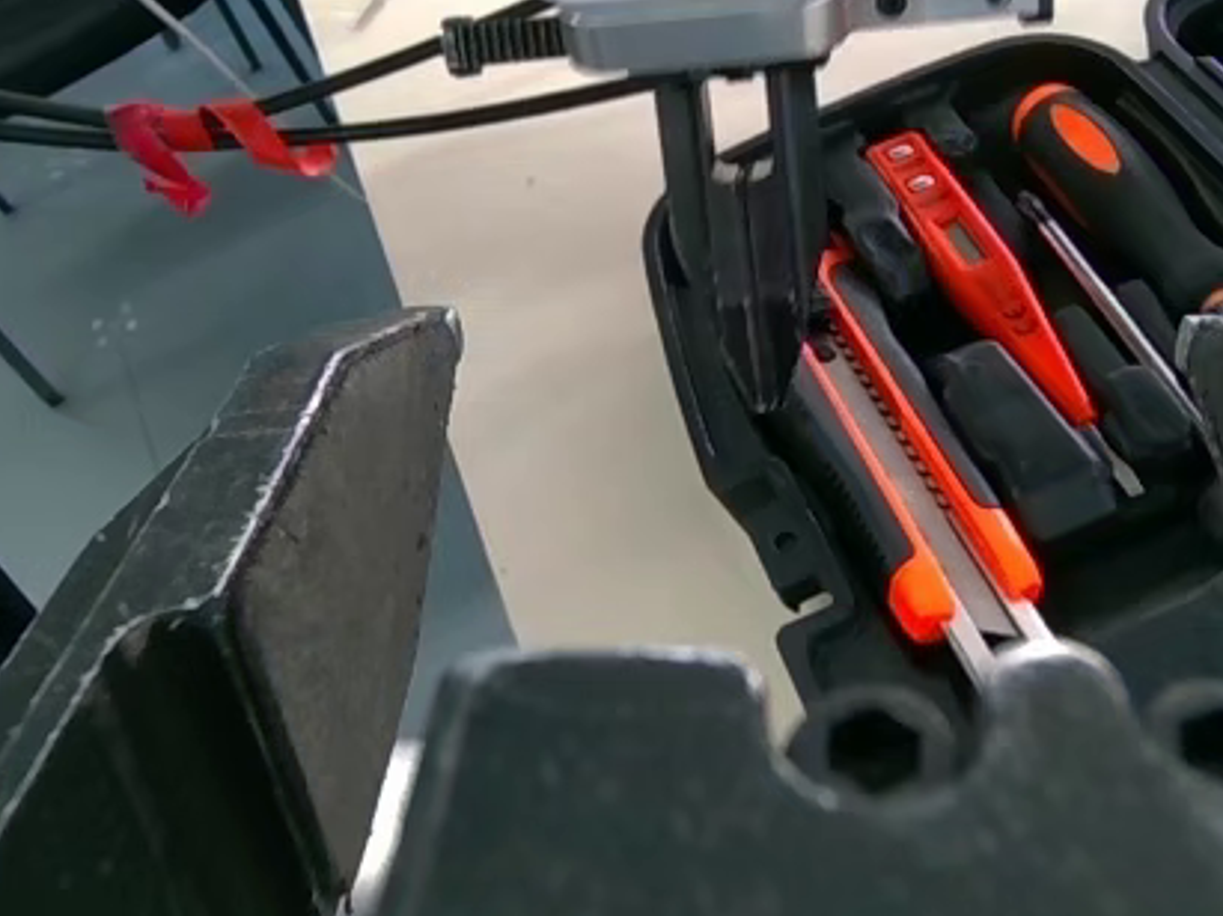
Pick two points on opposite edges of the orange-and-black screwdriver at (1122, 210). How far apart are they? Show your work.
True size ≈ 2.0 cm
Edge pixels: (1098, 235), (1161, 172)
Size in pixels = √((1161 - 1098)² + (235 - 172)²) = 89 px
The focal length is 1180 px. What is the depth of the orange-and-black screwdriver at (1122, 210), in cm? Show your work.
Distance from the camera = focal length × true size / size in pixels = 1180 × 2.0 / 89 = 26.5 cm
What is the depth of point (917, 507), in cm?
23.7
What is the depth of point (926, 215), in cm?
28.3
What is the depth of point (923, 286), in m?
0.275
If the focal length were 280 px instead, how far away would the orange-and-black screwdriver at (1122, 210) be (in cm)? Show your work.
Distance from the camera = focal length × true size / size in pixels = 280 × 2.0 / 89 = 6.3 cm
